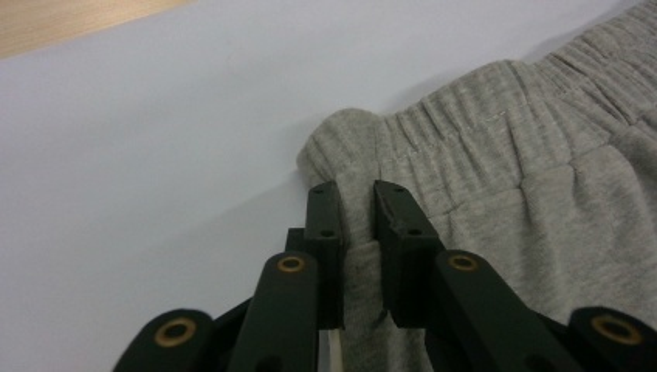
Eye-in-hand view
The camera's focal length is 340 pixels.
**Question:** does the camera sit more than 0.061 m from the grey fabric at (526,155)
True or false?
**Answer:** True

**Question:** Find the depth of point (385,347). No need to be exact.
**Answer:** That's 0.08 m.

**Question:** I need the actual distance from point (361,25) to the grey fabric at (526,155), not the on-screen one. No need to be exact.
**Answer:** Looks like 0.10 m.

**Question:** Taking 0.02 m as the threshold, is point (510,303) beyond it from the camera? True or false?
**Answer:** True

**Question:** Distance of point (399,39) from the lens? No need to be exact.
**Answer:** Roughly 0.17 m from the viewpoint.

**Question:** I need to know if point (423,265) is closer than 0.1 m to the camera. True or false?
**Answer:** True

